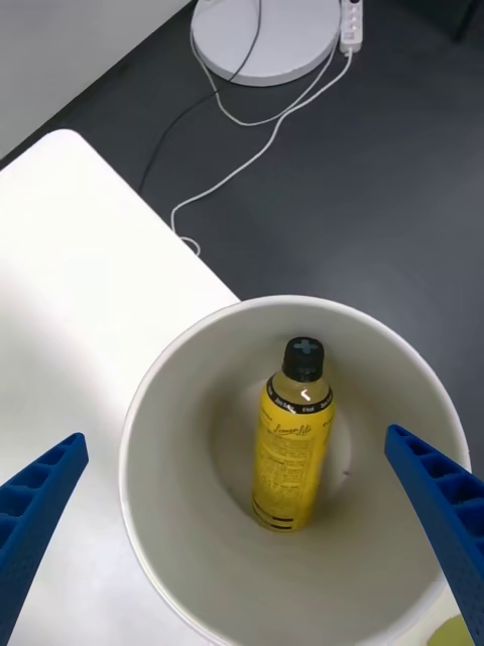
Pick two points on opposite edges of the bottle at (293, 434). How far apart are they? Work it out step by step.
True span ≈ 6.0 cm
Edges: (257, 430), (328, 438)
Span in pixels = √((328 − 257)² + (438 − 430)²) = 71 px
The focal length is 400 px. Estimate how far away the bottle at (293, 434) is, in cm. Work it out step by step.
Distance = focal length × true span / span in pixels = 400 × 6.0 / 71 = 33.8 cm
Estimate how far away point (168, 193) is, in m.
1.396
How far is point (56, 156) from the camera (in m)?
0.582
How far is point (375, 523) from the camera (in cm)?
31.4
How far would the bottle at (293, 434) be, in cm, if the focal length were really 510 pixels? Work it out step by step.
Distance = focal length × true span / span in pixels = 510 × 6.0 / 71 = 43.1 cm
